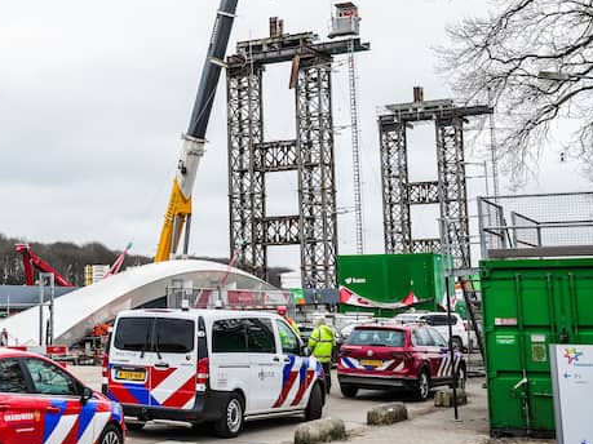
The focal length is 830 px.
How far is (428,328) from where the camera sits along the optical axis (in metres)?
21.3

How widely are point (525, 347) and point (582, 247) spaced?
70.7 inches

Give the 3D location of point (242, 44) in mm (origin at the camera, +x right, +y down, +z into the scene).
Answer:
(-4629, -15077, 70086)

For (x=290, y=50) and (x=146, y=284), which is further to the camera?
(x=290, y=50)

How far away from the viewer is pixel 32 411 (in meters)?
8.60

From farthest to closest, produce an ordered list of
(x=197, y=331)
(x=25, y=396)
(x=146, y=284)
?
(x=146, y=284) > (x=197, y=331) > (x=25, y=396)

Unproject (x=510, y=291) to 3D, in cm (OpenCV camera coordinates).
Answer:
(328, 106, 1315)

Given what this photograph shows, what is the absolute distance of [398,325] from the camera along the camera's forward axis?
20067mm

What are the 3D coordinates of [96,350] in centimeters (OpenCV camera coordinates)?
(-791, 509, 3225)

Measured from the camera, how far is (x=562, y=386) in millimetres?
10406

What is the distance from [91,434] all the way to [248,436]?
466 centimetres

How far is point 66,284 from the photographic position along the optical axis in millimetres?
53085

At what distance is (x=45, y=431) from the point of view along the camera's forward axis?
28.8 feet

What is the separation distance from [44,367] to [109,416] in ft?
3.56

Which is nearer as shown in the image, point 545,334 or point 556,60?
point 545,334

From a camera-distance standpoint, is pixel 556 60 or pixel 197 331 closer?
pixel 197 331

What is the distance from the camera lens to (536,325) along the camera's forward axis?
42.6 feet

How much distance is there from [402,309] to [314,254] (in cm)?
3425

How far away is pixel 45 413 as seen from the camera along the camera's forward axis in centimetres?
879

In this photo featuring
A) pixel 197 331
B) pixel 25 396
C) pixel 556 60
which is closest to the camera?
pixel 25 396

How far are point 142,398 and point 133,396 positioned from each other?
157 millimetres

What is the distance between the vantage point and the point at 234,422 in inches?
528

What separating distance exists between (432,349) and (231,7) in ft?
77.0
